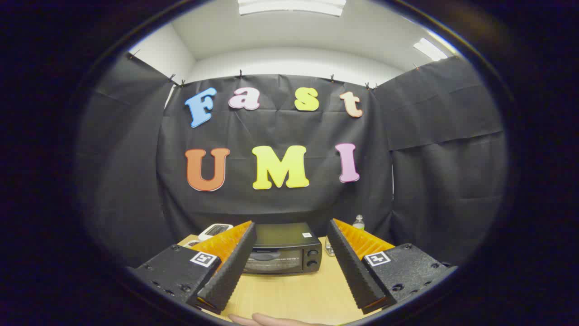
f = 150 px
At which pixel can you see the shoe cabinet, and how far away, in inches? shoe cabinet not visible
Distance of the black toaster oven from the lens? A rough figure will do. approximately 15 inches
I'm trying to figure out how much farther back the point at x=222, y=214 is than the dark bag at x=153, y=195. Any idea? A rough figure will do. no dark bag in view
